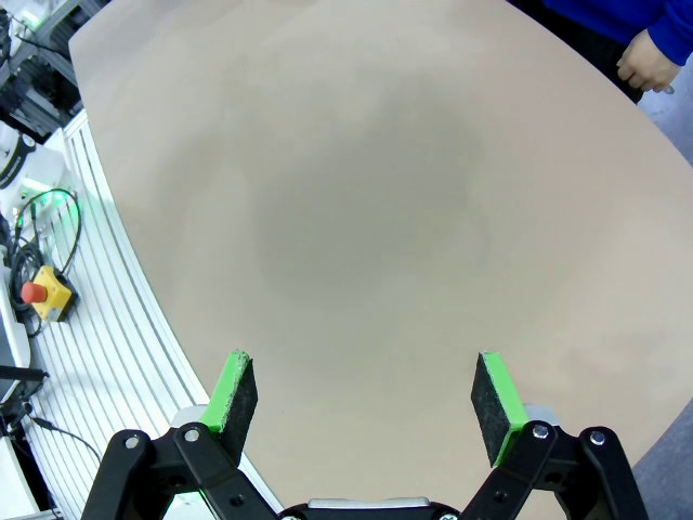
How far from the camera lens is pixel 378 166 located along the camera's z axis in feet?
1.32

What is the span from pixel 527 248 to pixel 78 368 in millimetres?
736

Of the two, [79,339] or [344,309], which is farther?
[79,339]

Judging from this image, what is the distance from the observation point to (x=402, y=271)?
0.37m

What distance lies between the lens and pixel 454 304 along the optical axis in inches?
13.96

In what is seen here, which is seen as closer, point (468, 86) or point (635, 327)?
point (635, 327)

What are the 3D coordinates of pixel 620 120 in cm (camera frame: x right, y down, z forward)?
(32.7, -17.5, 36.1)

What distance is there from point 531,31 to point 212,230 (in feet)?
1.56

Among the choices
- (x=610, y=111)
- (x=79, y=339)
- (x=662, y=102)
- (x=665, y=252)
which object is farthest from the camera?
(x=662, y=102)

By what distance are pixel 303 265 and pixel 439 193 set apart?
154 mm

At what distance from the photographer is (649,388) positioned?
0.29 meters

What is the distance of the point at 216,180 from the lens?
437mm

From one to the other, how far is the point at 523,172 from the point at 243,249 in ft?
1.00

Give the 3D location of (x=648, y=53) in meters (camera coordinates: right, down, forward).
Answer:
(0.467, -0.331, 0.405)

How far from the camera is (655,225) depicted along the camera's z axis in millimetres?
328

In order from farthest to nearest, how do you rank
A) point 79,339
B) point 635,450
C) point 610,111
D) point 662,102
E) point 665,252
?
point 662,102, point 79,339, point 610,111, point 665,252, point 635,450

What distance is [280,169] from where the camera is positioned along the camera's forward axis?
16.67 inches

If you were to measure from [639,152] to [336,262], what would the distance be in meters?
0.37

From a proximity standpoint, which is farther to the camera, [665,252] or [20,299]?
[20,299]

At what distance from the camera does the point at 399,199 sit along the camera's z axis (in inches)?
15.30

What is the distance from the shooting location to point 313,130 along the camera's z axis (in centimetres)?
42.8

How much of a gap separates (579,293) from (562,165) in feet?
0.45

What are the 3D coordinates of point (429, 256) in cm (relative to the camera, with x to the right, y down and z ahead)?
(8.0, -1.2, 37.0)
